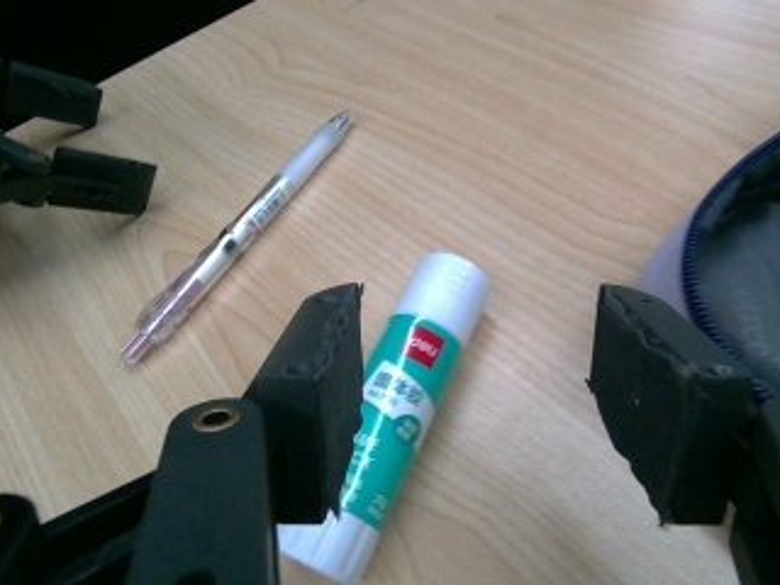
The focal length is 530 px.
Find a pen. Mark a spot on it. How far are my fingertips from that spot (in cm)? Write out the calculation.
Where the fingertips would meet: at (477, 323), depth ≈ 11.2 cm
Pen: at (169, 308), depth ≈ 19.3 cm
Ahead = object depth − fingertip depth = 19.3 − 11.2 = 8.1 cm
Right of the fingertips ≈ -10.6 cm
Down from the fingertips ≈ -0.1 cm
Straight-line distance = √(ahead² + right² + down²) = √(8.1² + (-10.6)² + (-0.1)²) = 13.3 cm
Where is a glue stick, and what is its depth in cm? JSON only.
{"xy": [430, 325], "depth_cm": 15.5}
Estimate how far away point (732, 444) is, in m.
0.070
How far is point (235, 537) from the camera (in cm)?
5.0
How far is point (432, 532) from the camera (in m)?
0.143
